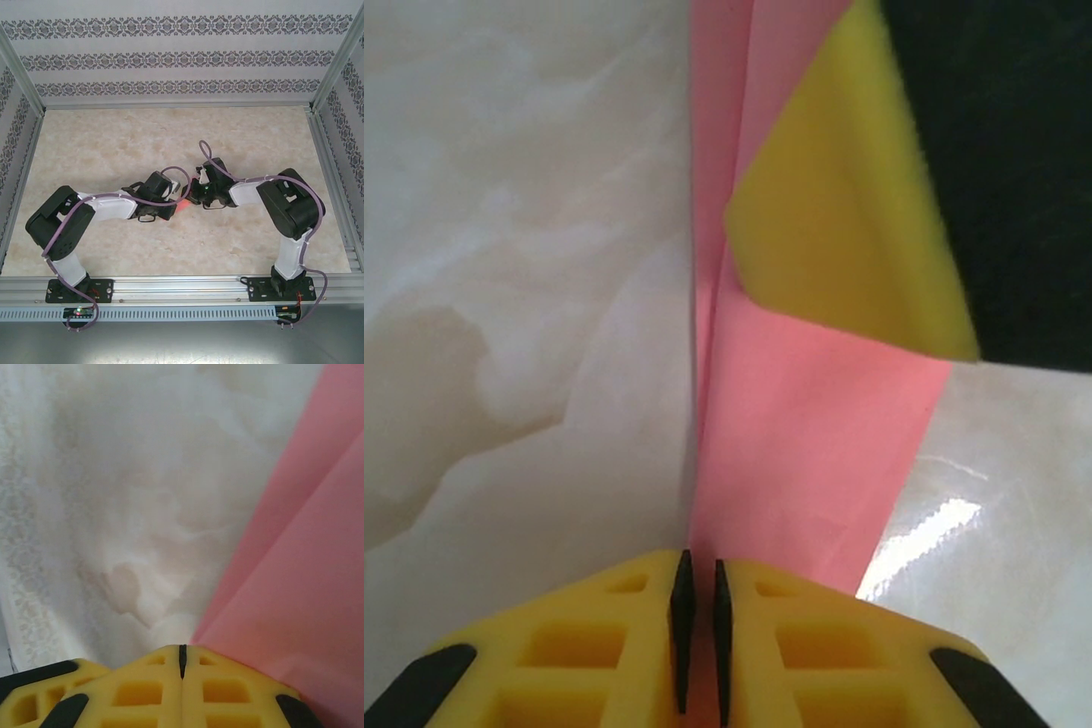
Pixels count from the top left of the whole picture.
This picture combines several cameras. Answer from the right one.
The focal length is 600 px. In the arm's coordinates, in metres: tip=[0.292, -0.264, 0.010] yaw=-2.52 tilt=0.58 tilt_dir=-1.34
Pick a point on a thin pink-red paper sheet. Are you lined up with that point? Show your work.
Thin pink-red paper sheet: at (808, 440)
Going straight down, the gripper lands at: (704, 585)
Offset right in the picture ≈ 0.017 m
Offset up in the picture ≈ 0.022 m
Picture right, in the arm's axes = (cos(yaw), sin(yaw)) = (cos(-2.52), sin(-2.52)) = (-0.813, -0.582)
Picture up, in the arm's axes = (-sin(yaw), cos(yaw)) = (0.582, -0.813)
Move = offset right * picture right + offset up * picture up = 0.017 * (-0.813, -0.582) + 0.022 * (0.582, -0.813) = (-0.001, -0.028) m
Goal = tip + move = (0.292, -0.264) + (-0.001, -0.028) = (0.291, -0.292) m
Distance to move = sqrt((-0.001)^2 + (-0.028)^2) = 0.028 m
Lined up (within 0.02 m)? 0.028 >= 0.02, so no
